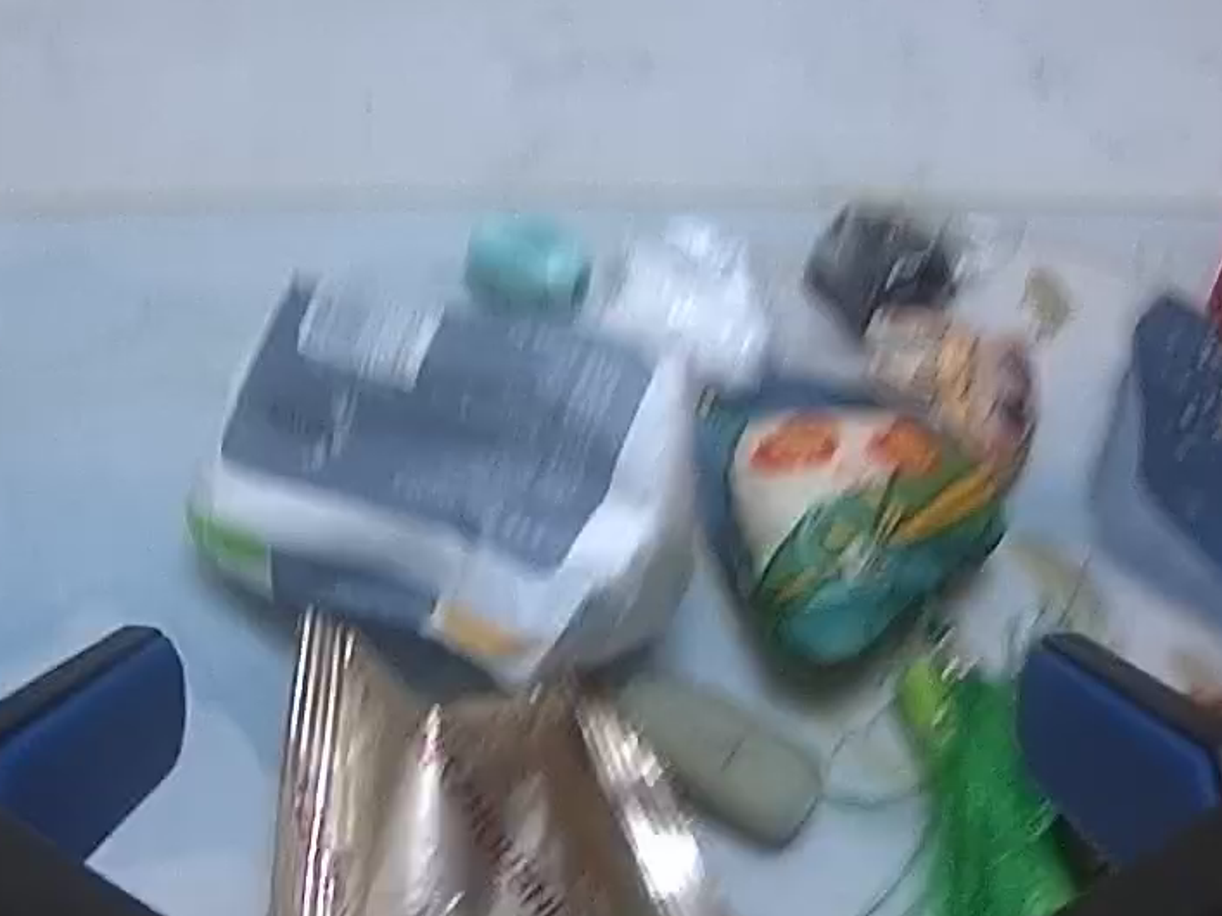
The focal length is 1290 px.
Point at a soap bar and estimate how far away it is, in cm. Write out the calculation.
Location: (757, 780)
Opposite edges: (614, 686), (807, 814)
Size in pixels = √((807 − 614)² + (814 − 686)²) = 232 px
Physical size ≈ 5.2 cm
Depth = focal length × physical size ÷ size in pixels = 1290 × 5.2 ÷ 232 = 28.9 cm
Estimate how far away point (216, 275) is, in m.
0.377
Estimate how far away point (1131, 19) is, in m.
0.587
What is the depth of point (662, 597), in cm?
28.4
